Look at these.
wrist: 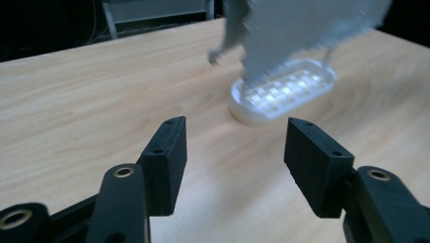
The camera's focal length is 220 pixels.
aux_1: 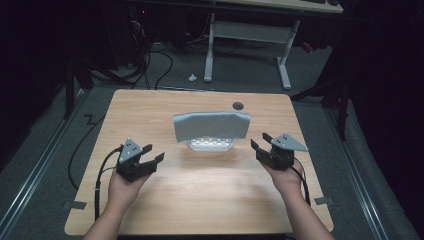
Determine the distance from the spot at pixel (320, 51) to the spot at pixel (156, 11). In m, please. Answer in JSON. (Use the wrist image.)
{"result_m": 1.451}
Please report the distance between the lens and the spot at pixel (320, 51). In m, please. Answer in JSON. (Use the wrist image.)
{"result_m": 0.411}
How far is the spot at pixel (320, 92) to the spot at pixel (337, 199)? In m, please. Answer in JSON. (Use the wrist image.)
{"result_m": 0.253}
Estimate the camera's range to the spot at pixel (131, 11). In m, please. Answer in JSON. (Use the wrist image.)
{"result_m": 1.464}
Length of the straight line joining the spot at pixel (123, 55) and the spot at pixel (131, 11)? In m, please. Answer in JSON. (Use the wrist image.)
{"result_m": 1.321}
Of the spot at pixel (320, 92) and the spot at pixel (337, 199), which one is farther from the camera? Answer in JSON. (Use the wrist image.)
{"result": "spot at pixel (320, 92)"}
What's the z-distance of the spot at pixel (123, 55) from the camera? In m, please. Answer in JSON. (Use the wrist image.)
{"result_m": 0.373}
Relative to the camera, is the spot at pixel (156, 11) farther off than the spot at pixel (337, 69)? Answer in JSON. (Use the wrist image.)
{"result": true}
